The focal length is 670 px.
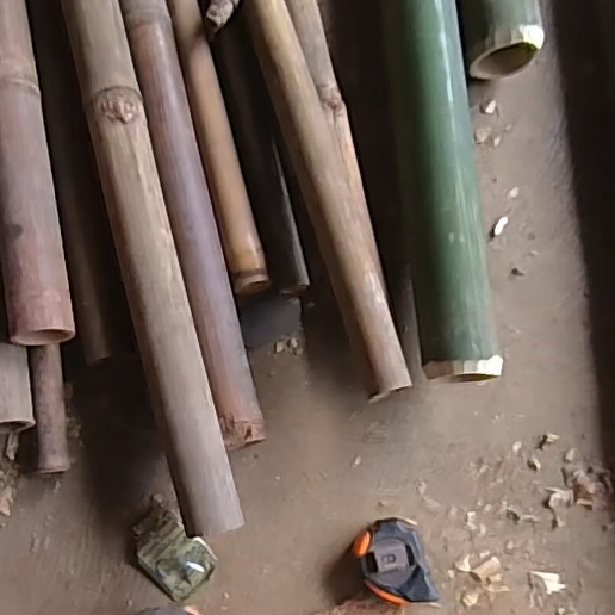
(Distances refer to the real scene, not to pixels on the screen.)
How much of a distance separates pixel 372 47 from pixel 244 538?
1.514 feet

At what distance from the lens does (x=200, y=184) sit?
23.48 inches

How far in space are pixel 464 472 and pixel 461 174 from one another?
253 mm

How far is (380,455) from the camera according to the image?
60.5 cm

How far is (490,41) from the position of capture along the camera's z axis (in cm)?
62.5

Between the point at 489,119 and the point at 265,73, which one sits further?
the point at 489,119

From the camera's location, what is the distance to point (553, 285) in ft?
2.105

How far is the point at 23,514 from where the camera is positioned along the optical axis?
1.839 feet

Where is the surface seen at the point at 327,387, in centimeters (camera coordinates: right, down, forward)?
(1.6, 7.4, 61.4)

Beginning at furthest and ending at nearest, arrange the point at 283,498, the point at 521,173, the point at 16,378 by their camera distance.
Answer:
the point at 521,173
the point at 283,498
the point at 16,378

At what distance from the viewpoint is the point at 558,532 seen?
1.958ft

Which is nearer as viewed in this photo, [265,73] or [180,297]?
[180,297]

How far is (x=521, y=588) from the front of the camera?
1.920 feet

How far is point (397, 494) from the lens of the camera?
23.50 inches

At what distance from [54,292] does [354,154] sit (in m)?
0.287

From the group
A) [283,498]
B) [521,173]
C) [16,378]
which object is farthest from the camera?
[521,173]

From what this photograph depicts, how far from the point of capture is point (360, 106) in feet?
2.170

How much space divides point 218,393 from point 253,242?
0.454 feet

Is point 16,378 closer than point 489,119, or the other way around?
point 16,378

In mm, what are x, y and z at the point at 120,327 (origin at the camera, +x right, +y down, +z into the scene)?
(-163, 17, 570)

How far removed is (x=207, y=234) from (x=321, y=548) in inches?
11.45

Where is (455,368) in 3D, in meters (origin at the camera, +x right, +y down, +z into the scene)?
(0.112, 0.050, 0.545)

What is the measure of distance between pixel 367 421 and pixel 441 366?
0.309 ft
